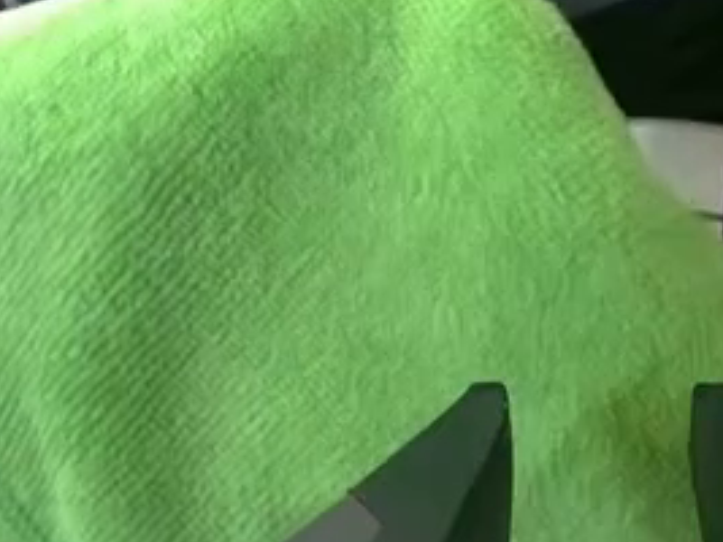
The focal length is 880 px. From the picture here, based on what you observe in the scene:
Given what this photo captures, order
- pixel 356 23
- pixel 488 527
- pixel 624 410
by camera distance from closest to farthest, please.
pixel 488 527 → pixel 624 410 → pixel 356 23

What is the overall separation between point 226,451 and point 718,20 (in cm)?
10.6

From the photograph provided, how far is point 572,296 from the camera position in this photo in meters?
0.12

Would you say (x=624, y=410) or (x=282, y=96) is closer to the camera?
(x=624, y=410)

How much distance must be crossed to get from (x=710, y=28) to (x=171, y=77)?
8.6cm

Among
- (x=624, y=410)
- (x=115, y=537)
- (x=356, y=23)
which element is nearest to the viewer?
(x=624, y=410)

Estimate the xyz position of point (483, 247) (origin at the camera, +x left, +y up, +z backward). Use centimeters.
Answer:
(-1.7, 0.3, -12.3)

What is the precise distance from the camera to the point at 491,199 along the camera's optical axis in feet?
0.40

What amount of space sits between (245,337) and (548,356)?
0.05m

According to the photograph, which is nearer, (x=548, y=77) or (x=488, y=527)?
(x=488, y=527)

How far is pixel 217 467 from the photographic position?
0.15 meters

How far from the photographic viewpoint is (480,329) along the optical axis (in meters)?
0.12

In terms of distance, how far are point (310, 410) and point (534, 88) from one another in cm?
6.0

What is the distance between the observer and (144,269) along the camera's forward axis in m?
0.14

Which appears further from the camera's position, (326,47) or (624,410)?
(326,47)

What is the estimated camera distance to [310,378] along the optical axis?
14.0cm

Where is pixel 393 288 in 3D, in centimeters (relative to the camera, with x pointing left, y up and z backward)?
(-0.5, -0.3, -13.2)

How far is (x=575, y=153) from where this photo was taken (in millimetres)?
116

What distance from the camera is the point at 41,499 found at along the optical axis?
0.536ft

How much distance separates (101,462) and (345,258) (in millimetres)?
54

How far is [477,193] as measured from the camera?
0.12 metres

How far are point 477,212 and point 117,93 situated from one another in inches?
2.42

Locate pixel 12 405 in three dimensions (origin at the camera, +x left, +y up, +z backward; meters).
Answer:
(0.057, -0.022, -0.160)
